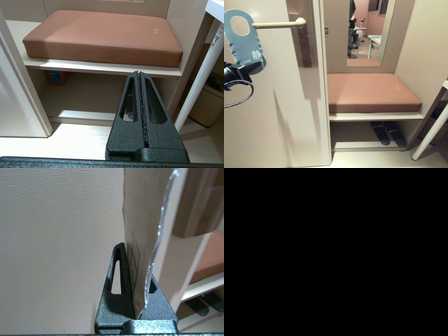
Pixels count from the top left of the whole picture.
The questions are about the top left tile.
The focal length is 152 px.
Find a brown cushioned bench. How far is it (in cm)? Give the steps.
Pixel: (104, 35)
Edges: (30, 32), (178, 42)
Apparent span = √((178 − 30)² + (42 − 32)²) = 148 px
True span ≈ 66.2 cm
Distance = focal length × true span ÷ apparent span = 152 × 66.2 ÷ 148 = 68.0 cm
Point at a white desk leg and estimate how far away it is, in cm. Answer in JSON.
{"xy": [203, 74], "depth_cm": 54.4}
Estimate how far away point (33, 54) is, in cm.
66.5
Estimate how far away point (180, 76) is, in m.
0.647
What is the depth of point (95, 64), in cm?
67.1
